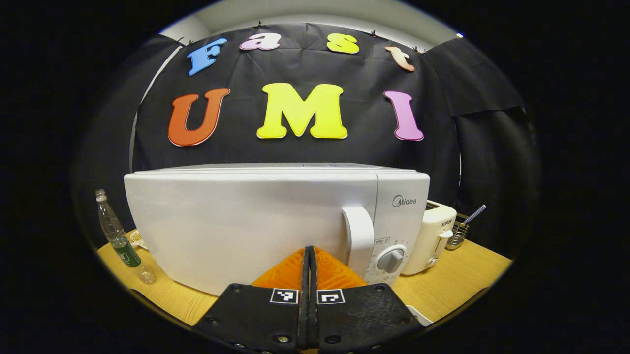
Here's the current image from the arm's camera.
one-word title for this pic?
Kitchenware
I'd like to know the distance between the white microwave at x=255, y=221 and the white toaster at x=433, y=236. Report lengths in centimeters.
27.4
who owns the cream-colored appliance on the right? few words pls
Can't tell from the photo.
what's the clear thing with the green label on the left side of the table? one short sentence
It's a clear plastic bottle.
